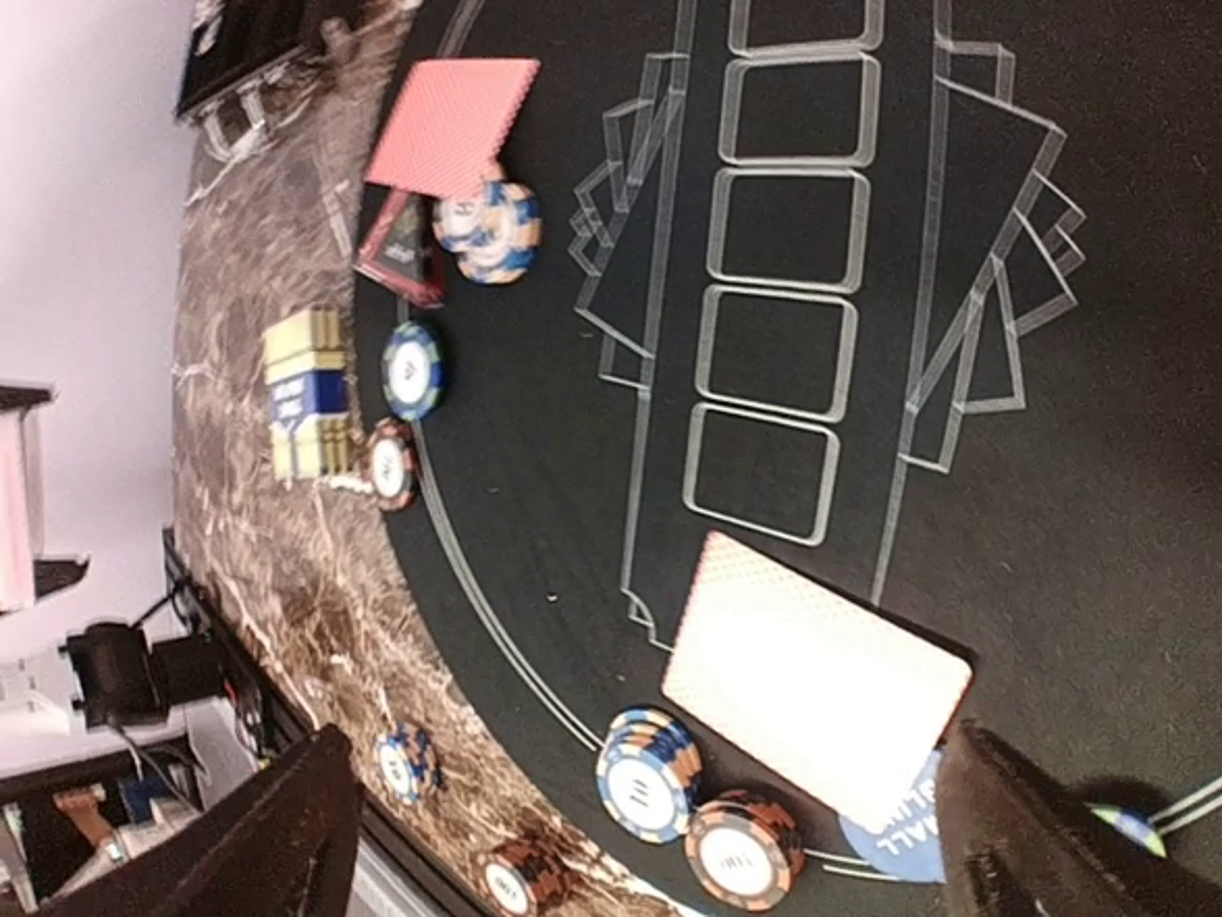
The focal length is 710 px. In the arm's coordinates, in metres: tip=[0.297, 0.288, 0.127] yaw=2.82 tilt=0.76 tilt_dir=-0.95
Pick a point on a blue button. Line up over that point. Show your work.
Blue button: pixel (905, 834)
Where the gripper would land: (899, 601)
Offset right in the picture ~ 0.010 m
Offset up in the picture ~ -0.071 m
Picture right, in the arm's axes = (cos(yaw), sin(yaw)) = (cos(2.82), sin(2.82)) = (-0.949, 0.316)
Picture up, in the arm's axes = (-sin(yaw), cos(yaw)) = (-0.316, -0.949)
Move = offset right * picture right + offset up * picture up = 0.010 * (-0.949, 0.316) + (-0.071) * (-0.316, -0.949) = (0.013, 0.071) m
Goal = tip + move = (0.297, 0.288) + (0.013, 0.071) = (0.310, 0.359) m
Length of the move = sqrt(0.013**2 + 0.071**2) = 0.072 m
Lined up already (within 0.02 m)? 0.072 >= 0.02, so no
